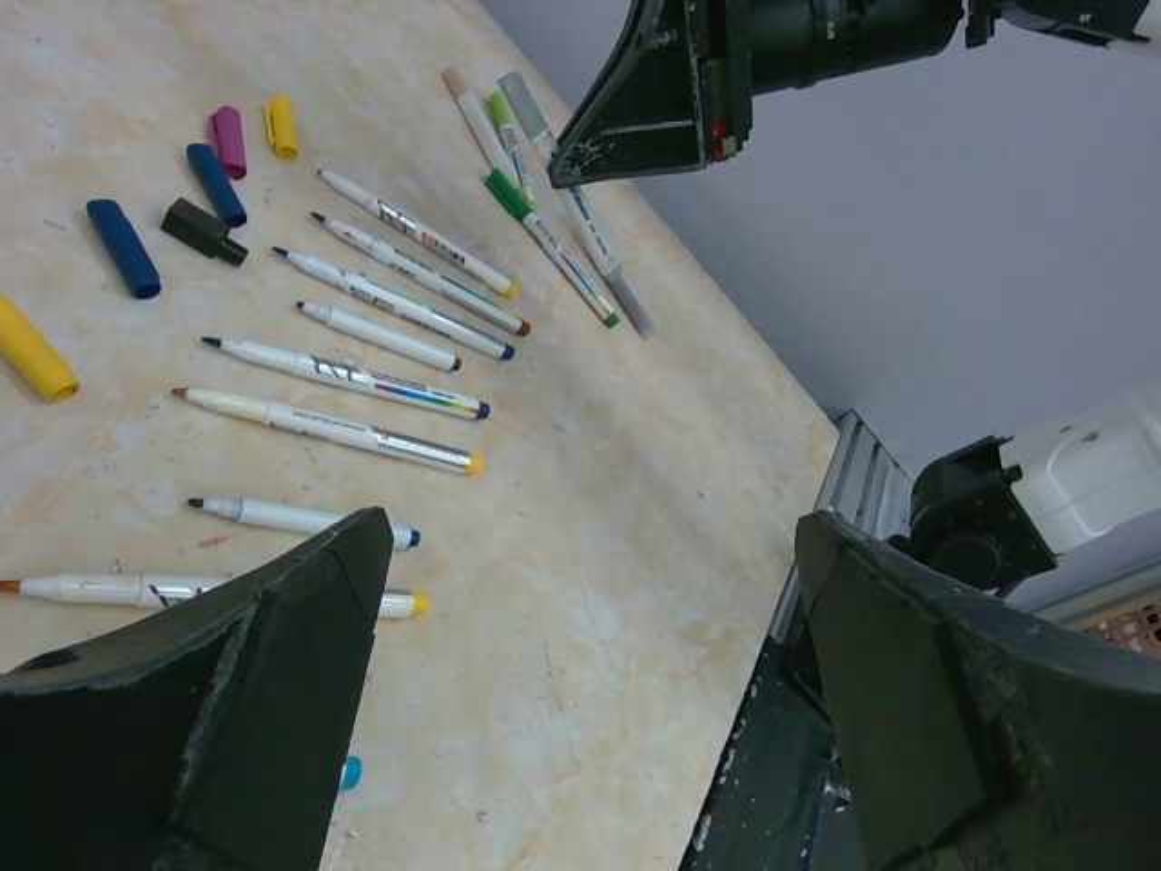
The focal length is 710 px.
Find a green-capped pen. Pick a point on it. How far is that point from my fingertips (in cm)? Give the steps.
Where the fingertips would meet: pixel (594, 528), depth ≈ 14.9 cm
Green-capped pen: pixel (501, 189), depth ≈ 50.3 cm
Forward = object depth - fingertip depth = 50.3 - 14.9 = 35.4 cm
Right of the fingertips ≈ -6.4 cm
Down from the fingertips ≈ -19.5 cm
Distance = √(forward² + right² + down²) = √(35.4² + (-6.4)² + (-19.5)²) = 40.9 cm
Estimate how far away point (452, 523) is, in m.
0.321
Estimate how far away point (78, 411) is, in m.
0.239
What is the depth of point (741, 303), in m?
0.757
